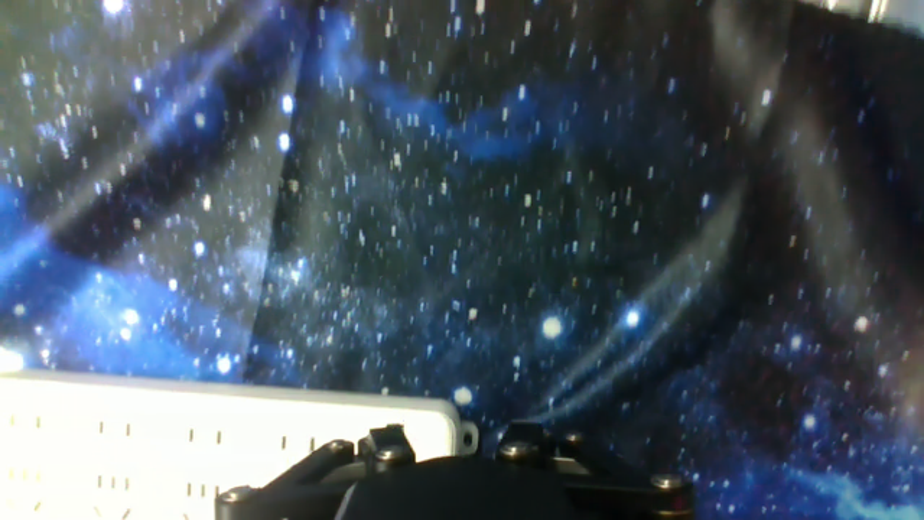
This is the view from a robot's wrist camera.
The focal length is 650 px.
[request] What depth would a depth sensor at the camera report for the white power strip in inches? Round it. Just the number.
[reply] 12
